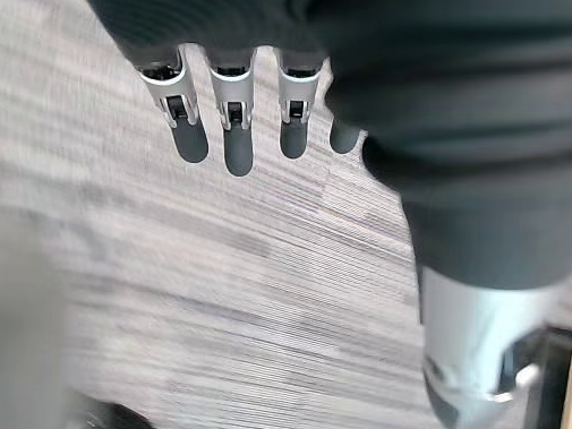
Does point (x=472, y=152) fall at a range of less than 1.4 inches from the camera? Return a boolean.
False
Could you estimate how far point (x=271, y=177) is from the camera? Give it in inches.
22.8
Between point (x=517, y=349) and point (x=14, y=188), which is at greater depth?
point (x=14, y=188)
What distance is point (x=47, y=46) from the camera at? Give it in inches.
16.9
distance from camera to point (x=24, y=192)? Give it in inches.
16.2
